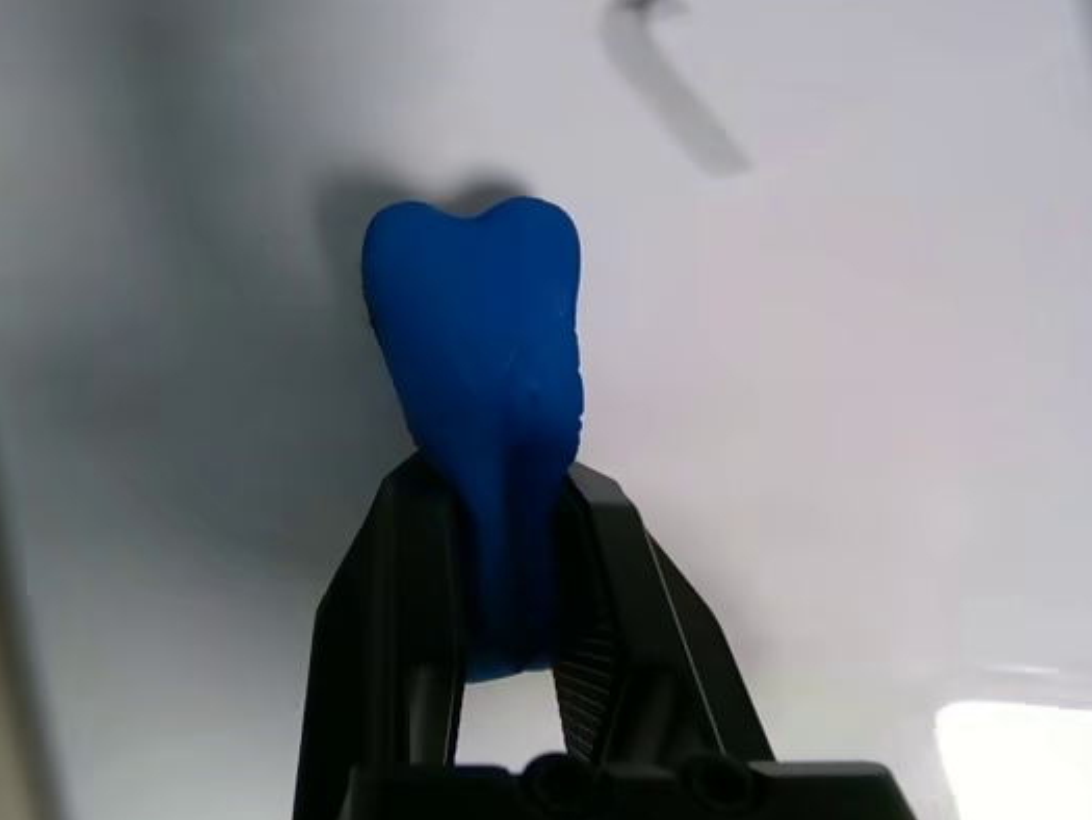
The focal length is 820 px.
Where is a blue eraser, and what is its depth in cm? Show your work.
Location: (473, 294)
Endpoints: (469, 218), (482, 678)
Span in the image = sqrt((482 - 469)^2 + (678 - 218)^2) = 460 px
Physical span ≈ 6.7 cm
Distance from the camera = focal length * physical span / span in the image = 820 * 6.7 / 460 = 11.9 cm
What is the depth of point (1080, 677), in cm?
16.8
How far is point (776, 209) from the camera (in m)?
0.151
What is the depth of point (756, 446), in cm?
15.9
